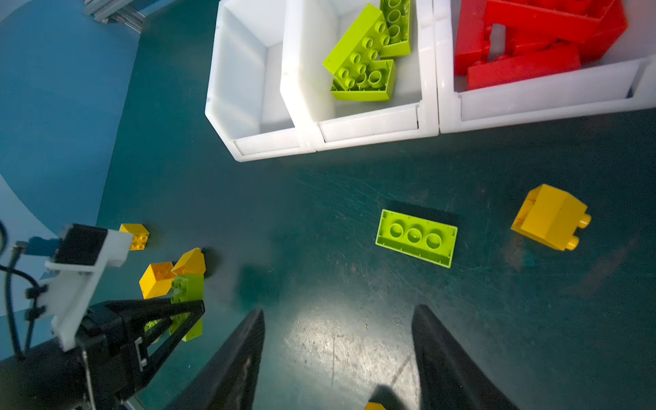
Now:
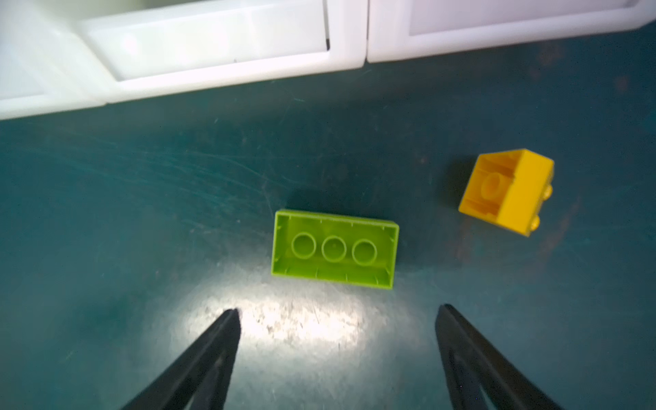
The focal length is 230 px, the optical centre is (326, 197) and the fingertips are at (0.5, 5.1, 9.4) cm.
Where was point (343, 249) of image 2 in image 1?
[419, 238]
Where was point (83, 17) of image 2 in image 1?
[321, 120]
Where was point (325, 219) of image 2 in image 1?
[409, 218]
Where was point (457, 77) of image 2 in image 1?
[512, 139]
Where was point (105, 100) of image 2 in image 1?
[316, 150]
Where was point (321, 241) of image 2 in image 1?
[406, 230]
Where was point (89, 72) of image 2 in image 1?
[316, 139]
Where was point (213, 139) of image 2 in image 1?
[354, 170]
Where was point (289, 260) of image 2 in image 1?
[386, 238]
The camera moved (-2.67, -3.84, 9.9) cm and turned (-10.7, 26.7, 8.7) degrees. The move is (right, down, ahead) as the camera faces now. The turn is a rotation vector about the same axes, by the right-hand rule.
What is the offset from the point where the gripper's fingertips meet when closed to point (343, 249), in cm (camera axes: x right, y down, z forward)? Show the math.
In image 1: (419, 238)
Lens distortion: small
Corrected for the turn = (419, 238) rotated by (10.7, -26.7, -8.7) degrees = (308, 187)
Shift in y = 187 − 249 = -62 px
Pixels from centre = 187 − 197 = -10 px
Depth = (focal length × move down − pixels from centre × move ahead) ÷ shift = (230 × (-3.84) − (-10) × 9.9) ÷ (-62) = (-883.2 − (-99)) ÷ (-62) = -784.2 ÷ (-62) = 12.6 cm
Right of the camera ≈ 0.9 cm
Down from the camera ≈ 2.7 cm
From the fingertips = (right, down, depth) − fingertips = (0.9, 2.7, 12.6) − (0.5, 5.1, 9.4) = (0.4, -2.4, 3.2) cm
If I closed now, would that point be between the fingertips? no
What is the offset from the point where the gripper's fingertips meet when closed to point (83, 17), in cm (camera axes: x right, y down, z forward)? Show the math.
In image 1: (321, 120)
Lens distortion: small
Corrected for the turn = (321, 120) rotated by (10.7, -26.7, -8.7) degrees = (178, 63)
Shift in x = 178 − 83 = 95 px
Pixels from centre = 178 − 326 = -148 px
Depth = (focal length × move right − pixels from centre × move ahead) ÷ shift = (230 × (-2.67) − (-148) × 9.9) ÷ 95 = (-614.1 − (-1465.2)) ÷ 95 = 851.1 ÷ 95 = 9.0 cm
Right of the camera ≈ -9.6 cm
Down from the camera ≈ -6.6 cm
From the fingertips = (right, down, depth) − fingertips = (-9.6, -6.6, 9.0) − (0.5, 5.1, 9.4) = (-10.1, -11.7, -0.4) cm
If I closed now, would that point be between the fingertips? no
